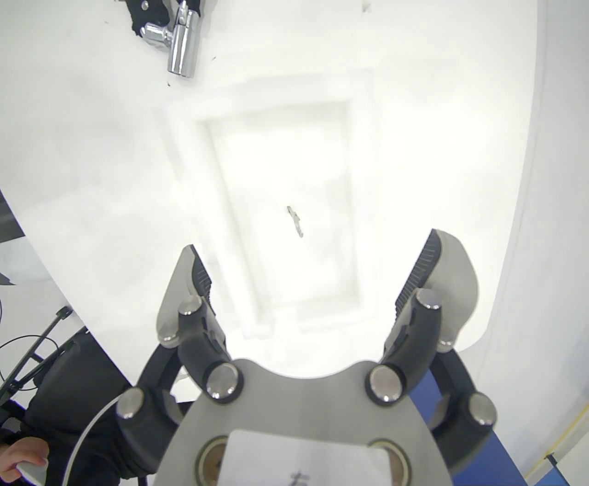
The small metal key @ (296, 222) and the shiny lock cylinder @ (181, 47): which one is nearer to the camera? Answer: The shiny lock cylinder
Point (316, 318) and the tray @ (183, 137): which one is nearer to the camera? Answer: The tray @ (183, 137)
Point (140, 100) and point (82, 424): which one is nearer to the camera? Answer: Point (140, 100)
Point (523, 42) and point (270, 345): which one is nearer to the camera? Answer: Point (523, 42)
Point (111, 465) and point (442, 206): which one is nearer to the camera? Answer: Point (442, 206)
